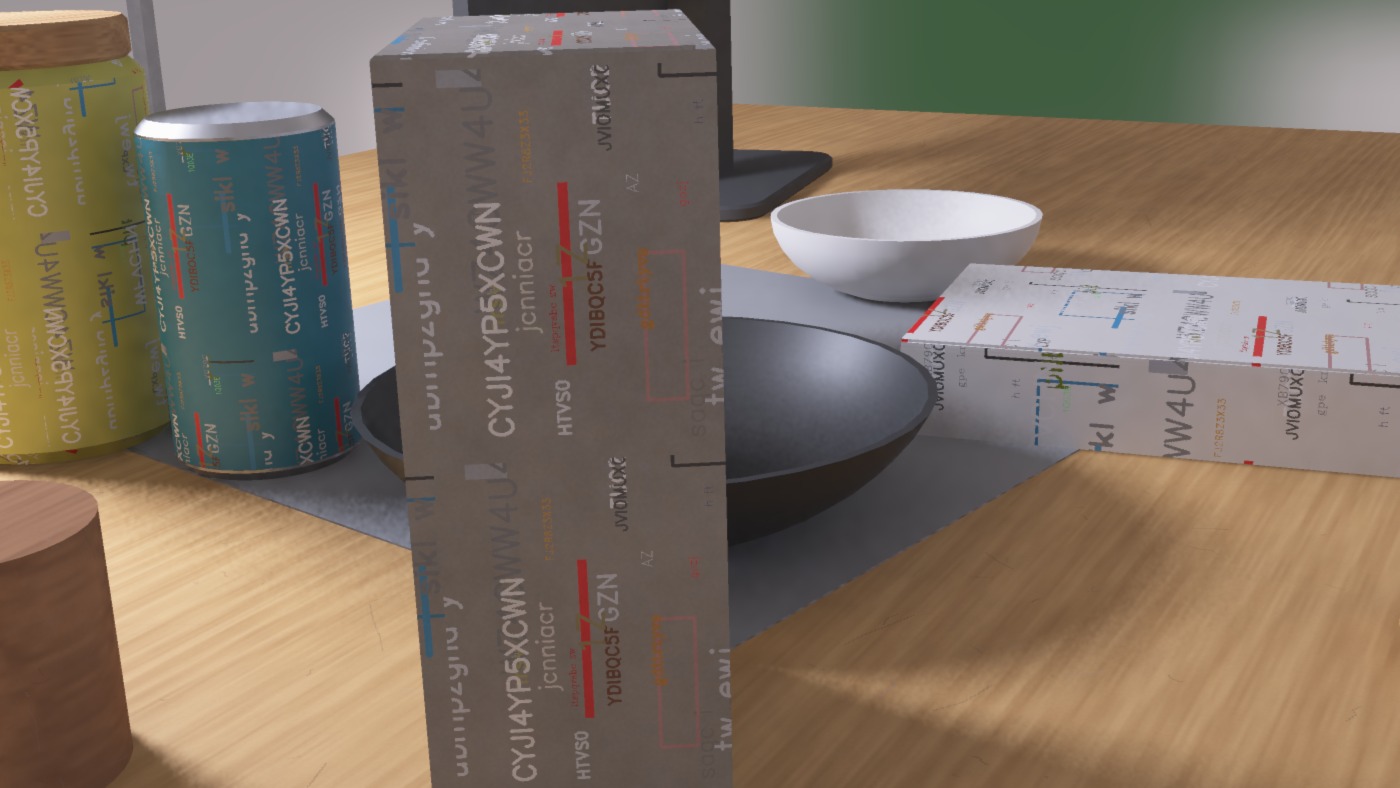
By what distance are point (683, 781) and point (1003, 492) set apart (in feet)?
0.754

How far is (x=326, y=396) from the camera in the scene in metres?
0.555

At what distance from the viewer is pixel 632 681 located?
31.7 centimetres

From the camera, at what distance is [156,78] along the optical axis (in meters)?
3.706

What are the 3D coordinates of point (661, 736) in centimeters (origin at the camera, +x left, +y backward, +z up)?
(0.8, -32.1, -6.8)

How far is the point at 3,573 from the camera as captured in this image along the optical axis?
1.098ft

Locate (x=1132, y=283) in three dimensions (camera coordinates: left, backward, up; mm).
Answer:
(-173, -644, 44)

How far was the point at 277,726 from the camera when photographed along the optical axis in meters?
0.389

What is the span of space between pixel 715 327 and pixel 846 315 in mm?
456

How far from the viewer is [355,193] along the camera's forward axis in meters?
1.100

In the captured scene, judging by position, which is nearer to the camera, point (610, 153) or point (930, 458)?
point (610, 153)

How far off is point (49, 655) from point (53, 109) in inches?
10.23

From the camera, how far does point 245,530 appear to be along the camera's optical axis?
20.15 inches

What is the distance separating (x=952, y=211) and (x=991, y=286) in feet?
0.649

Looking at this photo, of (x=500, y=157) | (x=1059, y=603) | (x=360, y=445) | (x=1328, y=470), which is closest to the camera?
(x=500, y=157)

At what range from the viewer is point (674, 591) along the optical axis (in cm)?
31.2

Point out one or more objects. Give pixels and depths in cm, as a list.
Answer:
- can (251, 286): 53.1 cm
- box (561, 393): 29.8 cm

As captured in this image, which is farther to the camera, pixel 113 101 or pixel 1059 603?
pixel 113 101
